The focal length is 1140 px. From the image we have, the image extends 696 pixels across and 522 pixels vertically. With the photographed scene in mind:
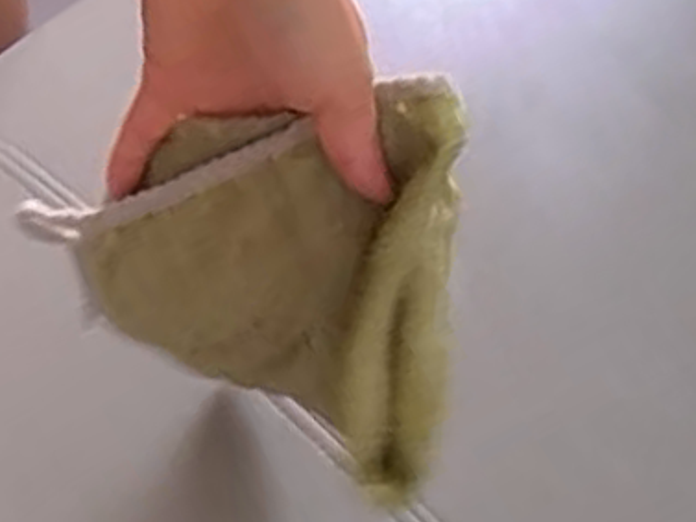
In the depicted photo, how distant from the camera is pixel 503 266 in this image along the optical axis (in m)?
0.58

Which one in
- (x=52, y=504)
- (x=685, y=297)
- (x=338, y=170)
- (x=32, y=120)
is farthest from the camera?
(x=32, y=120)

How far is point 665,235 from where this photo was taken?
61.7 cm

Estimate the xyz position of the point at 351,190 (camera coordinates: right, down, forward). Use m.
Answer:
(0.001, -0.025, 0.404)

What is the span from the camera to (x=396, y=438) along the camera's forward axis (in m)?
0.40

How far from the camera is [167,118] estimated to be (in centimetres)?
41.4

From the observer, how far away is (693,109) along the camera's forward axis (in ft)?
2.18

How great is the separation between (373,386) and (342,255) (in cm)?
4.9

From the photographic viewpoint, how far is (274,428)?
0.53 meters

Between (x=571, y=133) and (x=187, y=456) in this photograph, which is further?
(x=571, y=133)

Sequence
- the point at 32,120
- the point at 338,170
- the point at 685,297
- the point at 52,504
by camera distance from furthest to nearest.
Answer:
the point at 32,120, the point at 685,297, the point at 52,504, the point at 338,170

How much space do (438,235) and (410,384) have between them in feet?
0.18

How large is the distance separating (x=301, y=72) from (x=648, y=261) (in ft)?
0.99

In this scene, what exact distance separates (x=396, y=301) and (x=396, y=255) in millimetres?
17

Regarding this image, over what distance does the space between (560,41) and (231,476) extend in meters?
0.33

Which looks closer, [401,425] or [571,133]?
[401,425]

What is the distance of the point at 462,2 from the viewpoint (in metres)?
0.68

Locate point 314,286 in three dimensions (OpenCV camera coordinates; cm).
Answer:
(-1.2, 1.0, 42.2)

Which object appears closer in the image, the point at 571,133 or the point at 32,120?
the point at 571,133

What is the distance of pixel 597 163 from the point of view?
24.95 inches

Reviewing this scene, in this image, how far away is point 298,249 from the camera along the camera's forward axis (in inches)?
16.38

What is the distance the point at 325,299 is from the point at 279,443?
5.15 inches

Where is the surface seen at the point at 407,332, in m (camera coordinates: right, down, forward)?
(0.021, 0.025, 0.404)
